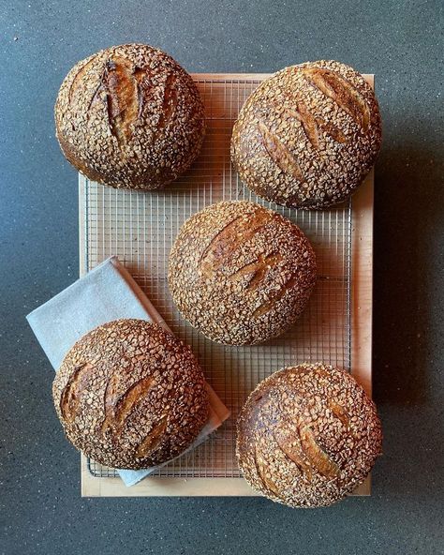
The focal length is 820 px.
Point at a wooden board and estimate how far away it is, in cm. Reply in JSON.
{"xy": [356, 318], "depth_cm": 119.6}
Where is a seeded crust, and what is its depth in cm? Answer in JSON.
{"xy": [131, 395], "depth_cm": 107.4}
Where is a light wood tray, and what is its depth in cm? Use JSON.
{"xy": [232, 367], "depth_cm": 121.0}
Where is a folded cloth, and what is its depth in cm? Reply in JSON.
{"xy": [97, 310], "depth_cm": 119.2}
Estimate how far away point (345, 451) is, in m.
1.086
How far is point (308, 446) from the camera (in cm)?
108.4
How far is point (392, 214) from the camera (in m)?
1.309
